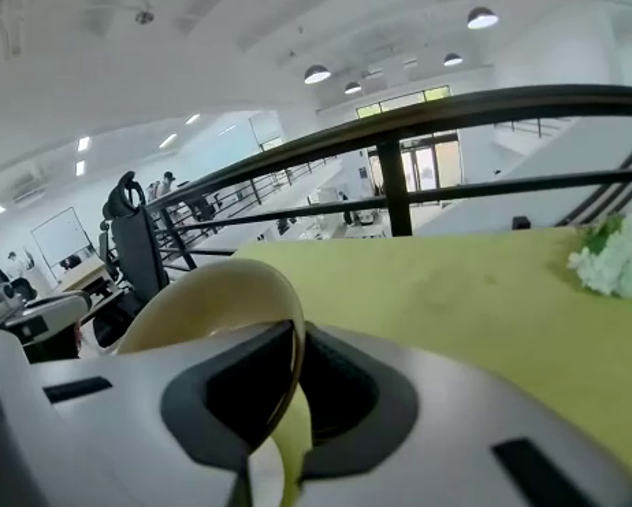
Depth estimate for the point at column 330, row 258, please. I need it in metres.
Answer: I'd say 0.4 m.
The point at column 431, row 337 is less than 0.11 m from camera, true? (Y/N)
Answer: N
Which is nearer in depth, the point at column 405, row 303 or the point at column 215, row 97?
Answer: Closer: the point at column 405, row 303
